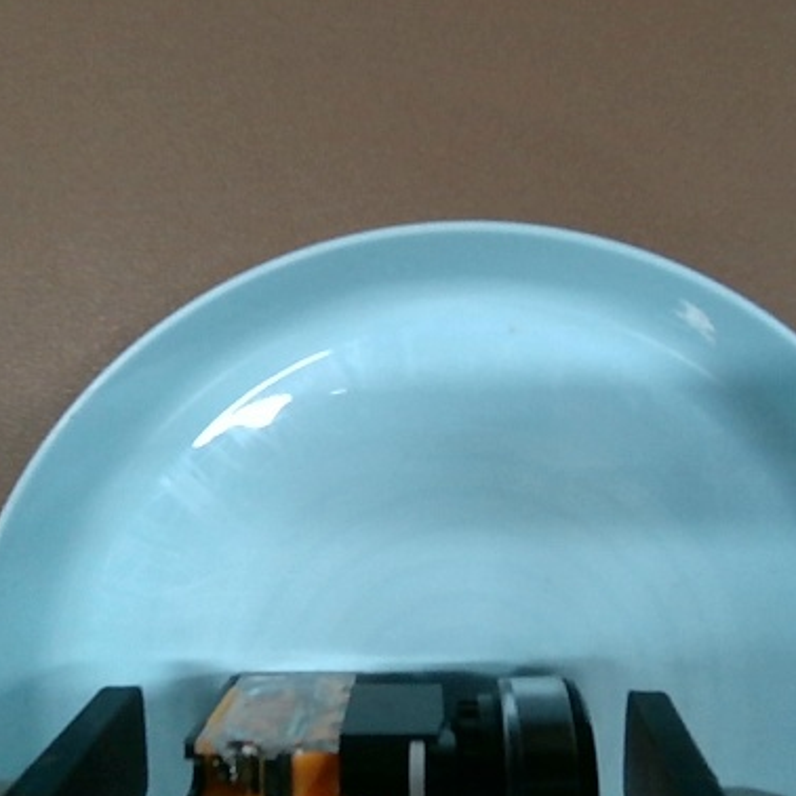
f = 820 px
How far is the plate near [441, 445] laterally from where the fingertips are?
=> Looks like 0.4 inches to the right.
